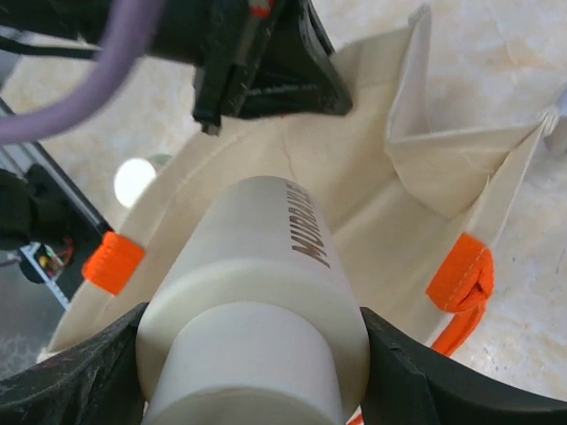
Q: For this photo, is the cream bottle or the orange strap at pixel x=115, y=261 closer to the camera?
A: cream bottle
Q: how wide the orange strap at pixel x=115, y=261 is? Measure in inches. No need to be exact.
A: 1
